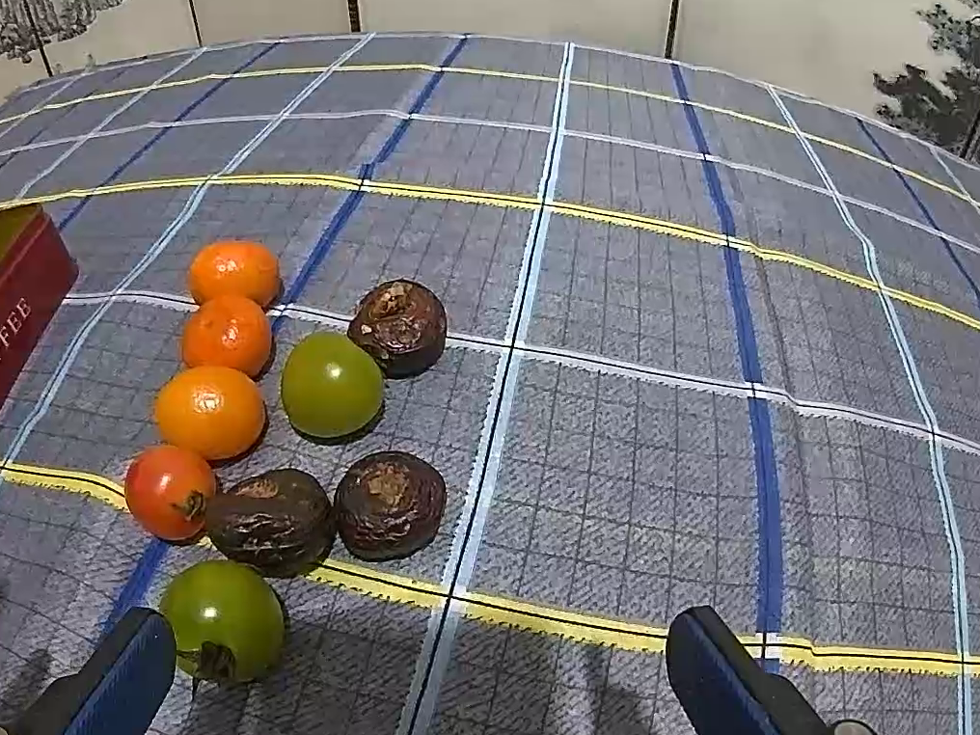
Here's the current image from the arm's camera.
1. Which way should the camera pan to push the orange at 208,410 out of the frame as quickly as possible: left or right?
Right.
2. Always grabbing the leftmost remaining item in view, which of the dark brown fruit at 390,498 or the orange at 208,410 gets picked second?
The dark brown fruit.
